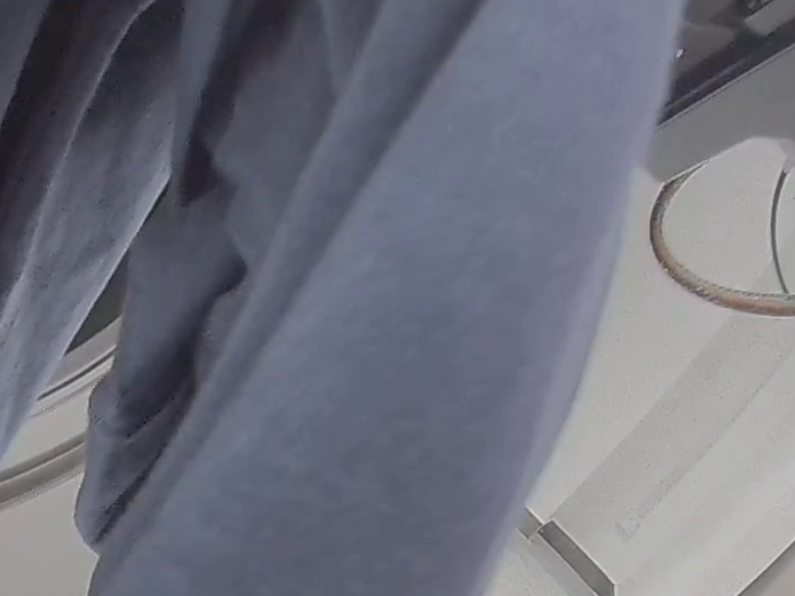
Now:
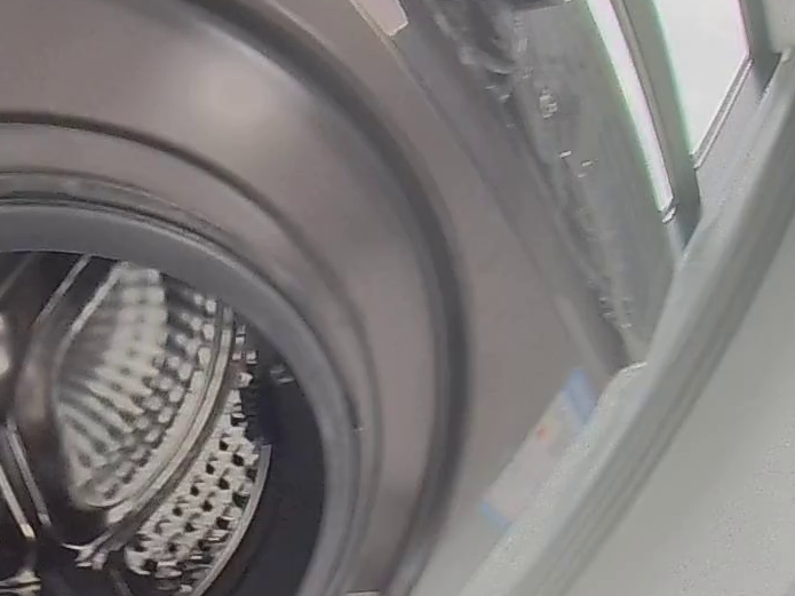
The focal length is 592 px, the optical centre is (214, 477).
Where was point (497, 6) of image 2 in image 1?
out of view
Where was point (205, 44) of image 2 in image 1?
out of view
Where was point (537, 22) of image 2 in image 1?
out of view
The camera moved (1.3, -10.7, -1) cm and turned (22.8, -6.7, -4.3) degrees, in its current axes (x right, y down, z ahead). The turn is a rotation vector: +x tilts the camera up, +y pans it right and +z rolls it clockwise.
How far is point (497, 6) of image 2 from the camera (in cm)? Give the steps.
Same point in image 1: out of view, so can't triangulate
Depth by eye ~ 17.4 cm
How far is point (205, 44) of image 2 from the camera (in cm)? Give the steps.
Same point in image 1: out of view, so can't triangulate
Depth by eye ~ 15.8 cm
